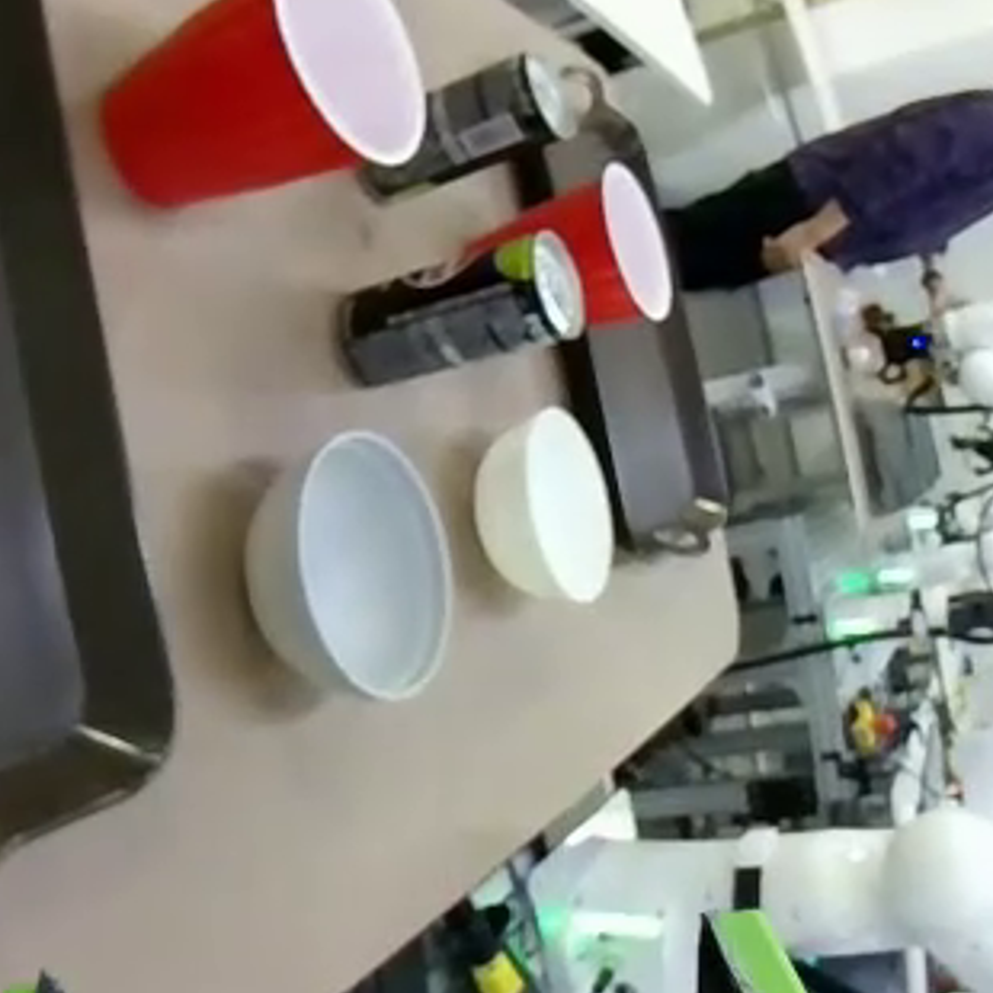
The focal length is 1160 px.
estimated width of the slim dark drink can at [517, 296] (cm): 4.4
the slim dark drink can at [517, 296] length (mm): 119
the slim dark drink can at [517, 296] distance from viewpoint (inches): 20.3
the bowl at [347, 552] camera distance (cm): 52.1
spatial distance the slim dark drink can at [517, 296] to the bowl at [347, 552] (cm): 13.9
